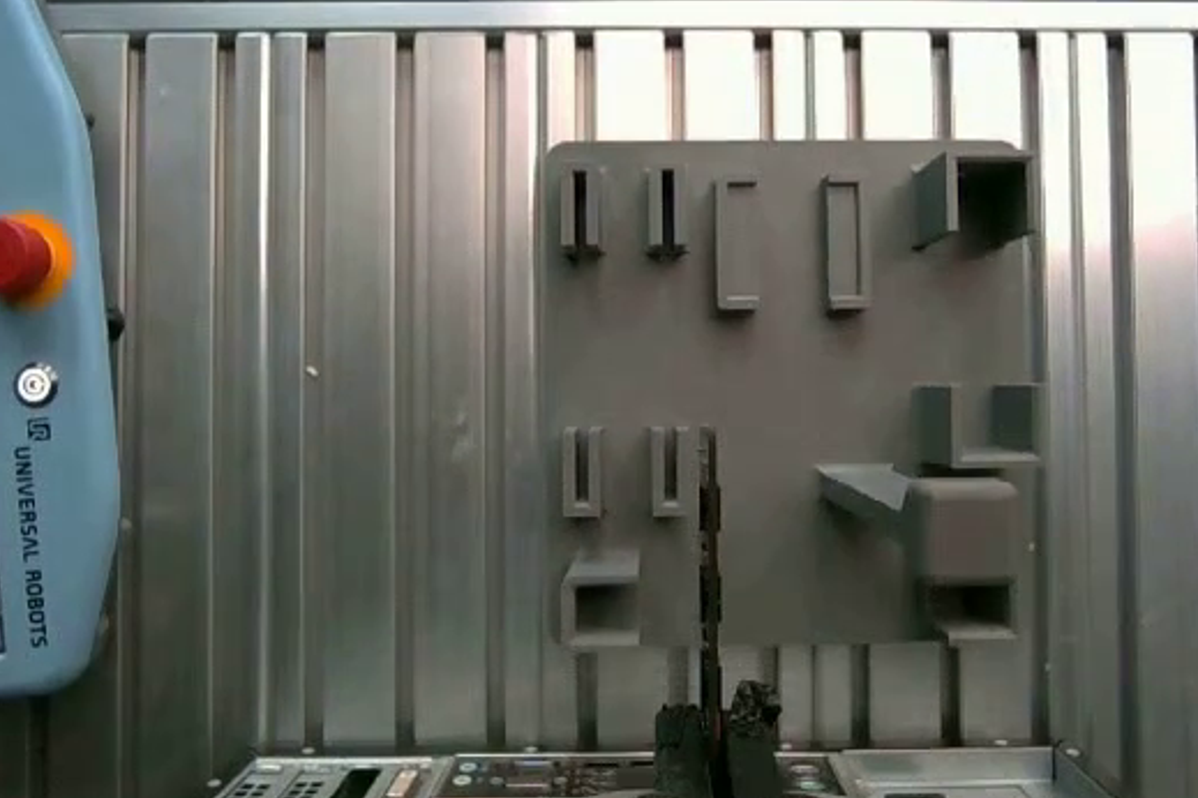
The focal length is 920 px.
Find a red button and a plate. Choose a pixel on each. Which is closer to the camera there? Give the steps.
Red button: at (3, 257), depth: about 33.7 cm
Plate: at (792, 377), depth: about 39.3 cm
Comparison: 33.7 < 39.3
Answer: red button
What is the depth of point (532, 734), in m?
0.392
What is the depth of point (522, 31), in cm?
40.2
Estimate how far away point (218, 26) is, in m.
0.398
